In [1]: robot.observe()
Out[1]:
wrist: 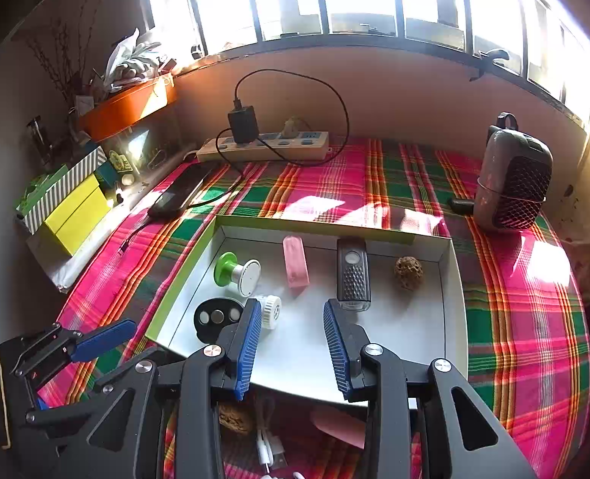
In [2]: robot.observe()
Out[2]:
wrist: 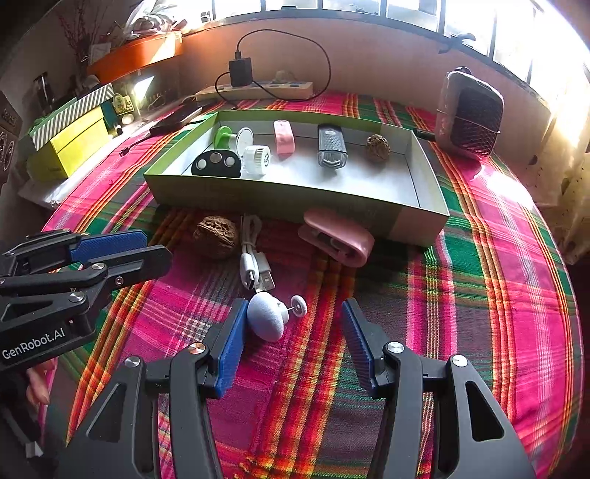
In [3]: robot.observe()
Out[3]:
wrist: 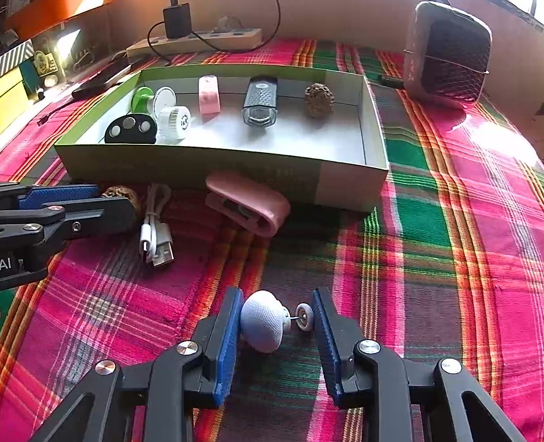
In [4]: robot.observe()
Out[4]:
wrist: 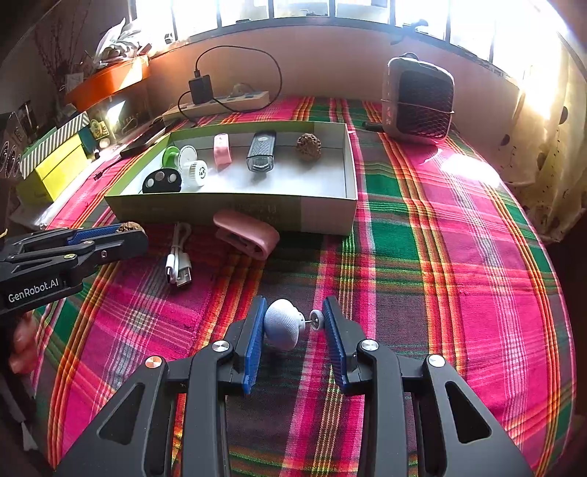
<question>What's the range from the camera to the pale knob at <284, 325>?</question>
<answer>101 mm.</answer>
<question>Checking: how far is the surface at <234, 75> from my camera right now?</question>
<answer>441 mm.</answer>
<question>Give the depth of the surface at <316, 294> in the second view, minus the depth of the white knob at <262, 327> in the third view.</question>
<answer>34 mm.</answer>
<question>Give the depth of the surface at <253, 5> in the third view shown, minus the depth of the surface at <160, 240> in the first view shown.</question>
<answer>144 mm.</answer>
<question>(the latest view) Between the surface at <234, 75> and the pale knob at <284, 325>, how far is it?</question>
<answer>599 mm.</answer>
